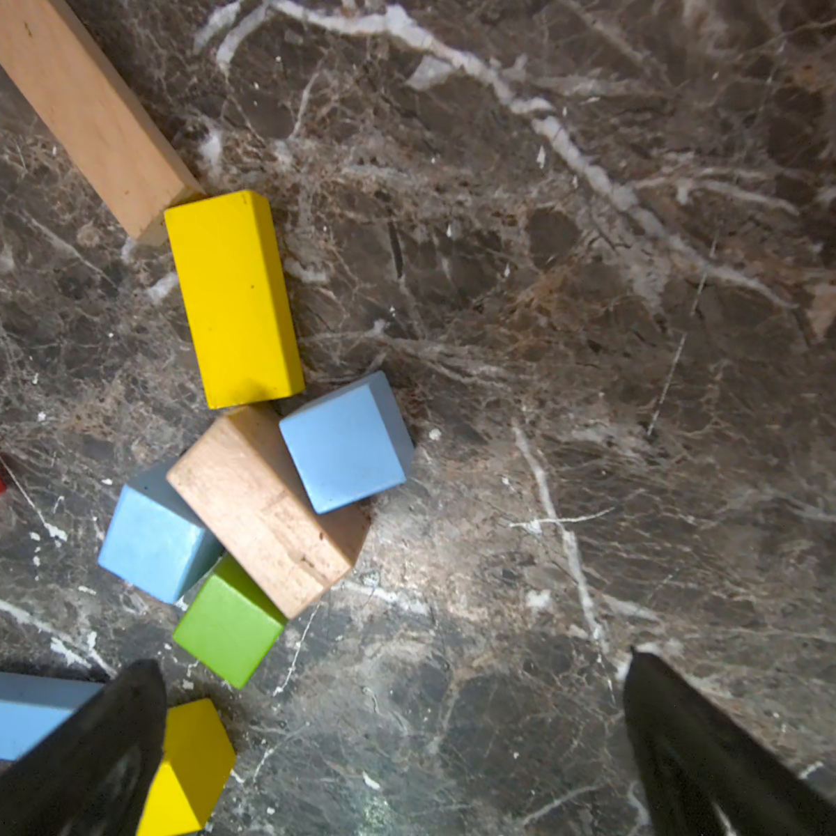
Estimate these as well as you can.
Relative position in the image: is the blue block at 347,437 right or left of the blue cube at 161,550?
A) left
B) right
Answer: B)
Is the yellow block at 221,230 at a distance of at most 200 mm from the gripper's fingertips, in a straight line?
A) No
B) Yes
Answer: B)
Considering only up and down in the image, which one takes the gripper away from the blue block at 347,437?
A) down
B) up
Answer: A)
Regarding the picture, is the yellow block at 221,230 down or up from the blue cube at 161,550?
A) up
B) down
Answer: A)
